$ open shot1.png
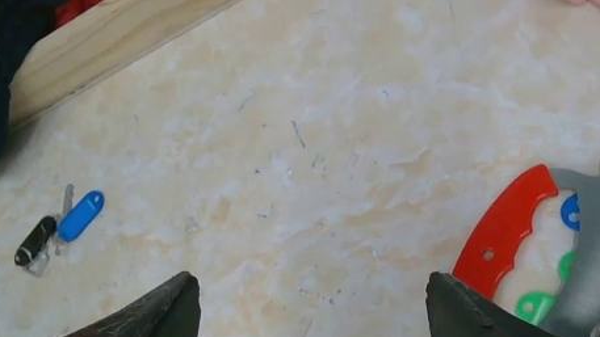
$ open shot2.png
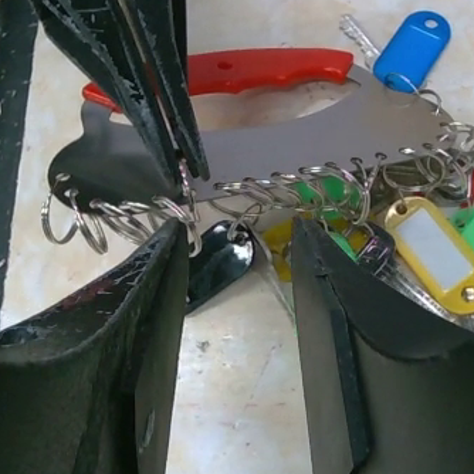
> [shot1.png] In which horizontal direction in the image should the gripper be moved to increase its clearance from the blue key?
Right
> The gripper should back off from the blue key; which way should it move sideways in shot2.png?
Left
